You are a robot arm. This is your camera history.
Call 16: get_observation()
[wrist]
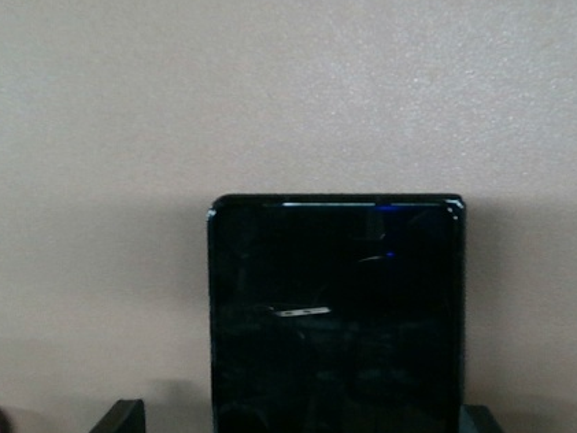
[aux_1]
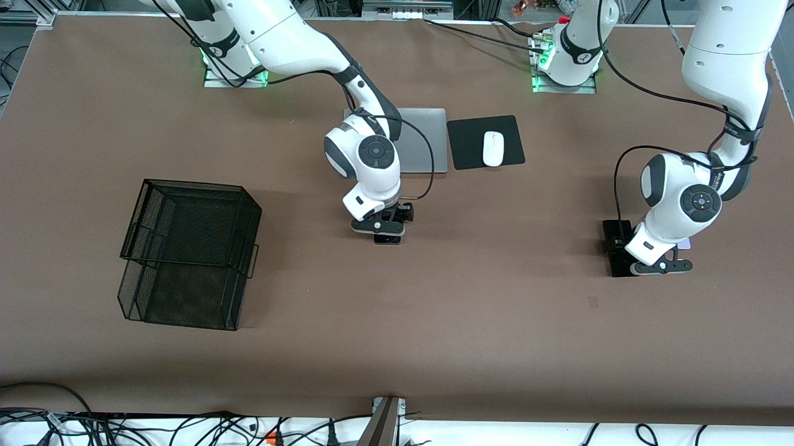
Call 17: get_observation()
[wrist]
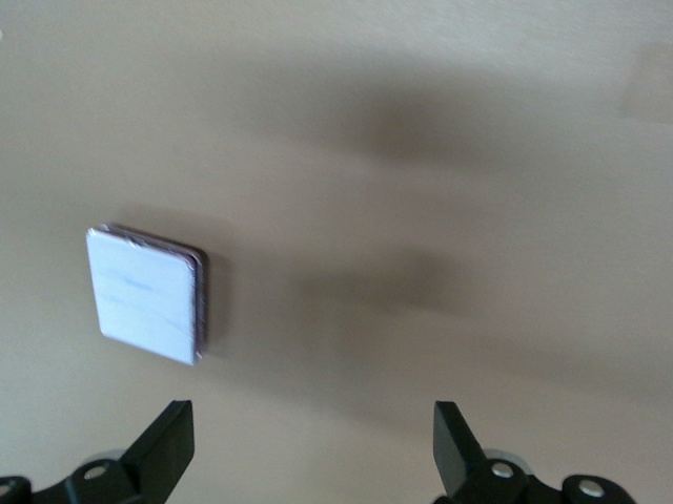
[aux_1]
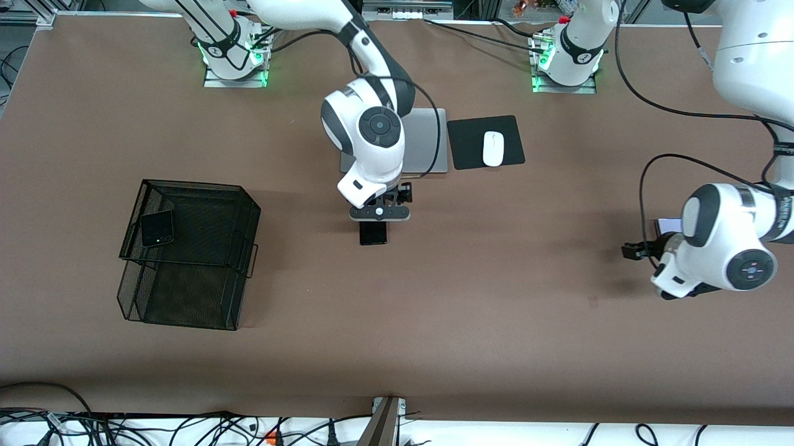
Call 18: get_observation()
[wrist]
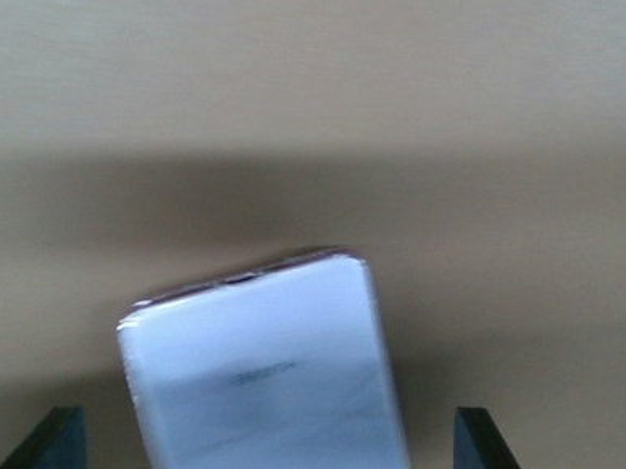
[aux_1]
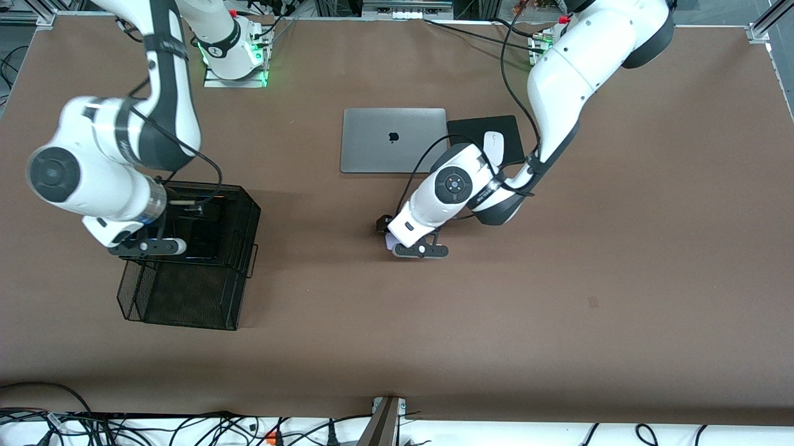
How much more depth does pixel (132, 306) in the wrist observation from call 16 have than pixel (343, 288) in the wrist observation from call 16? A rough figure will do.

Pixel (132, 306) in the wrist observation from call 16 sits deeper in the scene than pixel (343, 288) in the wrist observation from call 16, by 3 centimeters.

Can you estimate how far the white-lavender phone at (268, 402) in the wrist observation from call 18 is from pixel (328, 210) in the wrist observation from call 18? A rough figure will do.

The straight-line distance between pixel (328, 210) in the wrist observation from call 18 and the white-lavender phone at (268, 402) in the wrist observation from call 18 is 7 centimeters.

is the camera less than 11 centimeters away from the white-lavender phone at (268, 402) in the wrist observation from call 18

no

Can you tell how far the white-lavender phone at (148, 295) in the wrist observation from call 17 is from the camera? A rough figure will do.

The distance between the lens and the white-lavender phone at (148, 295) in the wrist observation from call 17 is 27 centimeters.

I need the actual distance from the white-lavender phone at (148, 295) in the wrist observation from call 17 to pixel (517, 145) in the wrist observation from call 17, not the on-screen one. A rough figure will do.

Between the white-lavender phone at (148, 295) in the wrist observation from call 17 and pixel (517, 145) in the wrist observation from call 17, the distance is 24 centimeters.

